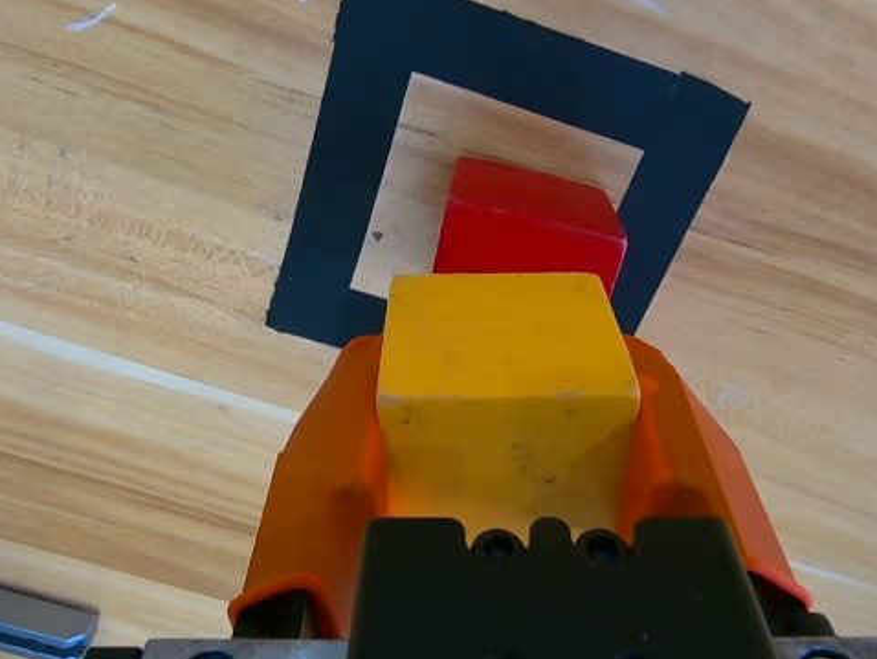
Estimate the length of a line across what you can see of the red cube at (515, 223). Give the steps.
True size ≈ 3.9 cm
Edge pixels: (445, 213), (626, 239)
Size in pixels = √((626 - 445)² + (239 - 213)²) = 183 px
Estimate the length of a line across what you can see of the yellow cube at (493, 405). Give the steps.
True size ≈ 4.2 cm
Edge pixels: (376, 408), (641, 402)
Size in pixels = √((641 - 376)² + (408 - 402)²) = 265 px
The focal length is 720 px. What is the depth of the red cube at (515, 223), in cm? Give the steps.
Depth = focal length · true size / size in pixels = 720 · 3.9 / 183 = 15.3 cm
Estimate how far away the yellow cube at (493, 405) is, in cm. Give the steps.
Depth = focal length · true size / size in pixels = 720 · 4.2 / 265 = 11.4 cm
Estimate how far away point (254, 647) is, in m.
0.080
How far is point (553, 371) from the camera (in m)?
0.116
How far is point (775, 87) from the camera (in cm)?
17.6
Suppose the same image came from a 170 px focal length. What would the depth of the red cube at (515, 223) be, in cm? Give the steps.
Depth = focal length · true size / size in pixels = 170 · 3.9 / 183 = 3.6 cm
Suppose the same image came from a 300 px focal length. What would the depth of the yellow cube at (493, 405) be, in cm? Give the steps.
Depth = focal length · true size / size in pixels = 300 · 4.2 / 265 = 4.8 cm
